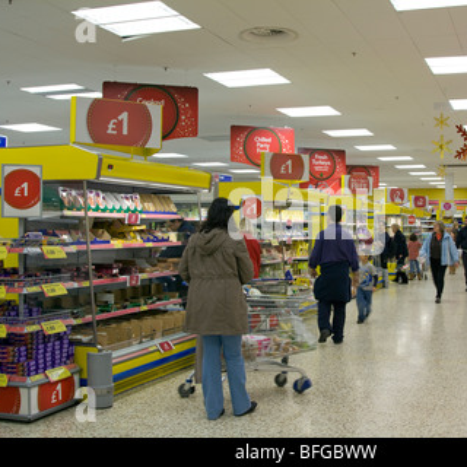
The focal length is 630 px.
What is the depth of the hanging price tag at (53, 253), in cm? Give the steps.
Opposite edges: (42, 252), (65, 252)
True size: about 17.2 cm
Apparent size = 65 - 42 = 23 px
Depth = focal length * true size / apparent size = 630 * 17.2 / 23 = 471.1 cm
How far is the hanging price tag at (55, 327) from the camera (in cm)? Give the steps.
Opposite edges: (42, 329), (65, 324)
True size: about 17.7 cm
Apparent size = sqrt((65 - 42)^2 + (329 - 324)^2) = 24 px
Depth = focal length * true size / apparent size = 630 * 17.7 / 24 = 464.6 cm
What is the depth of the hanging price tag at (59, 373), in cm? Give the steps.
Opposite edges: (46, 377), (69, 370)
True size: about 18.0 cm
Apparent size = sqrt((69 - 46)^2 + (377 - 370)^2) = 24 px
Depth = focal length * true size / apparent size = 630 * 18.0 / 24 = 472.5 cm
